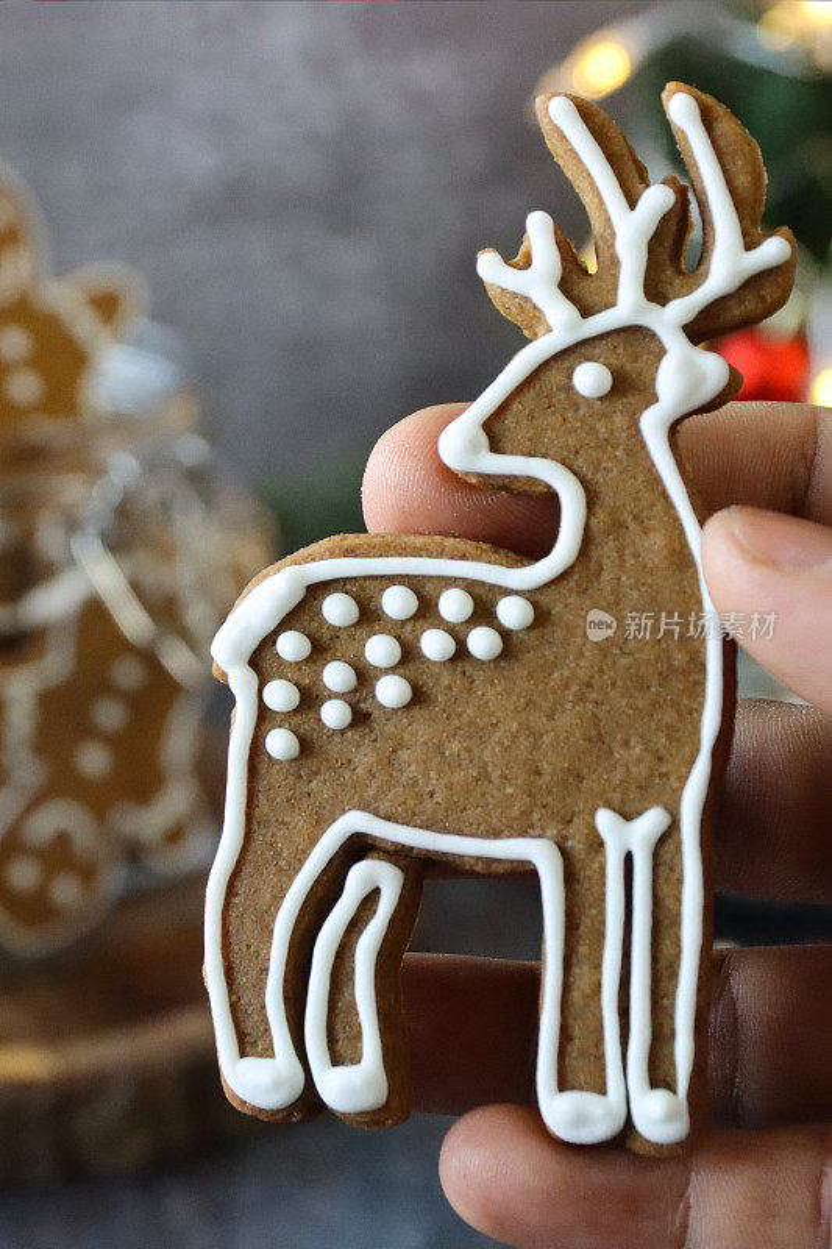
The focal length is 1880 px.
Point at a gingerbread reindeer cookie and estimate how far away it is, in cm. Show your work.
Pixel: (509, 684)
Edges: (376, 1121), (689, 91)
Span in the image = √((689 − 376)² + (1121 − 91)²) = 1077 px
True span ≈ 12.5 cm
Depth = focal length × true span ÷ span in the image = 1880 × 12.5 ÷ 1077 = 21.8 cm
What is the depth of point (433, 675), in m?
0.219
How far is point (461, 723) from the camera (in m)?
0.218
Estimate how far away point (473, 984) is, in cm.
26.0
